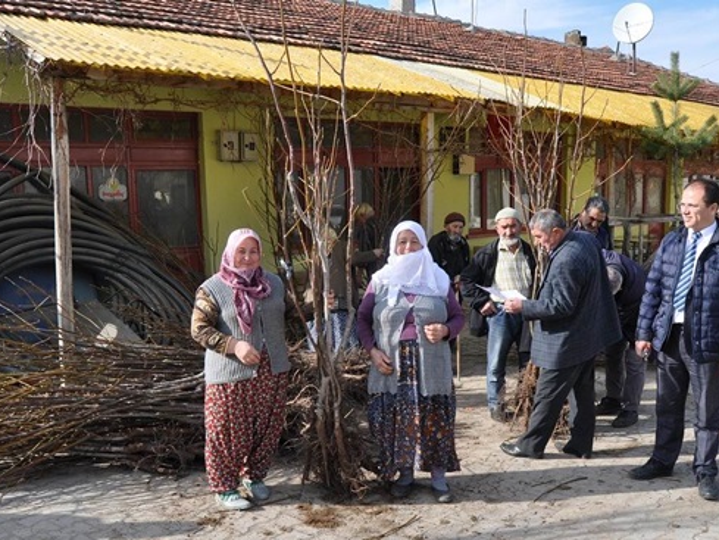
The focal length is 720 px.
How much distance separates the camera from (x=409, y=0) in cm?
1594

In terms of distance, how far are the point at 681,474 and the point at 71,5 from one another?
6.60 metres

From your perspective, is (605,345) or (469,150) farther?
(469,150)

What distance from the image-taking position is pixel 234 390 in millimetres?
3567

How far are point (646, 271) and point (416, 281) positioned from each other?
234cm

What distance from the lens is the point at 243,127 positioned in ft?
27.1

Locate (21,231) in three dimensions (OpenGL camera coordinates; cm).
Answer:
(-289, 33, -627)

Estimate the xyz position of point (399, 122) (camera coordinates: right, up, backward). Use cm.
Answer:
(53, 197, -968)

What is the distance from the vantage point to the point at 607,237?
18.0ft

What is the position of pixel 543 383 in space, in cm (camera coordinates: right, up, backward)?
(106, -65, -412)

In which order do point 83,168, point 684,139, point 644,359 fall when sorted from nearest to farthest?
point 644,359 → point 83,168 → point 684,139

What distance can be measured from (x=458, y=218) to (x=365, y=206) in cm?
97

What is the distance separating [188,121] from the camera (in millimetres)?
8075

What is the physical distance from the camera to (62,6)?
6859 mm

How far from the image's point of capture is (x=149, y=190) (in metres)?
7.86

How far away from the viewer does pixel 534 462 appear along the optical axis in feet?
14.0

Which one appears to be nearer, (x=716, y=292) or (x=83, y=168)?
(x=716, y=292)

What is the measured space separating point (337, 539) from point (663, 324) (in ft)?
6.59

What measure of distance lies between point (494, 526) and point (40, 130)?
230 inches

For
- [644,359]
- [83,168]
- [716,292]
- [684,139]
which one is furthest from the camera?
[684,139]

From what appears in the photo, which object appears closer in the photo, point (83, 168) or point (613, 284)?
point (613, 284)

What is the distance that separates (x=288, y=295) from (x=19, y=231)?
3.48 metres

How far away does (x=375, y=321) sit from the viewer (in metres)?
3.69
